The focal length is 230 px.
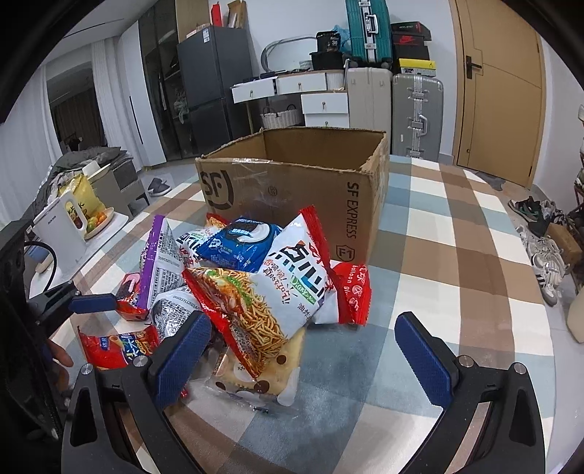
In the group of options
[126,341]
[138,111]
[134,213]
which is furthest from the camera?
[138,111]

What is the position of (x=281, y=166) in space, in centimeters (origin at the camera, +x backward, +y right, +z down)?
(-16.8, -1.7, -6.8)

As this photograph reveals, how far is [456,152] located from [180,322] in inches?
89.05

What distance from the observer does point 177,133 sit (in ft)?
7.056

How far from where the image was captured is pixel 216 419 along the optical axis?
119 millimetres

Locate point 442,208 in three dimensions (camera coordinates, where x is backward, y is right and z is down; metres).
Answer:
(-0.278, 0.205, -0.064)

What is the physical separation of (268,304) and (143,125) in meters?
3.524

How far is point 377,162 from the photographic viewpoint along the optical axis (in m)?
0.172

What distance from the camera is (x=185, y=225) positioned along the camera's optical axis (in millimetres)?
327

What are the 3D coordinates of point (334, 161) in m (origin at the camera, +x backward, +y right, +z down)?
(-0.300, 0.045, -0.130)

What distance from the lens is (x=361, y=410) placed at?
0.392ft

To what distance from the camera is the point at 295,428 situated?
0.115m

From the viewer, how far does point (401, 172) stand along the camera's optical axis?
0.381 meters

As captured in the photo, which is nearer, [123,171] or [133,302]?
[133,302]

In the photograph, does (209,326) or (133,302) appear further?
(133,302)

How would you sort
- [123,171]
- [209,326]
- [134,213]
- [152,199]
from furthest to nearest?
[152,199], [134,213], [123,171], [209,326]

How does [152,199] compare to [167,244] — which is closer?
[167,244]

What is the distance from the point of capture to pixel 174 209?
1.255ft

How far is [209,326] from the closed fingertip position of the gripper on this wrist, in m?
0.056

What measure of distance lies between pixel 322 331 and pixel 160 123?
10.544 ft

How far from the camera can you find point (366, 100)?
122.3 cm

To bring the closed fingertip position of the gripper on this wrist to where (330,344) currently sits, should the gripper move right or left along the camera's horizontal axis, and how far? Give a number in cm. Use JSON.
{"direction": "right", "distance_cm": 2.0}

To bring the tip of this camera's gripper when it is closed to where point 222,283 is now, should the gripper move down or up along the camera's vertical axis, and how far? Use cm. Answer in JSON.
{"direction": "up", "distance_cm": 2.0}

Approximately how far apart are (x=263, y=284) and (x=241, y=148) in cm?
23.9

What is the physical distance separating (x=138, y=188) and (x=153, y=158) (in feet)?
5.413

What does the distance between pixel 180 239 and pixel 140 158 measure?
3.749 metres

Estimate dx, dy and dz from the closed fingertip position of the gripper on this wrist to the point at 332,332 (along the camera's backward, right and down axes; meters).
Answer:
(-0.039, 0.022, 0.027)
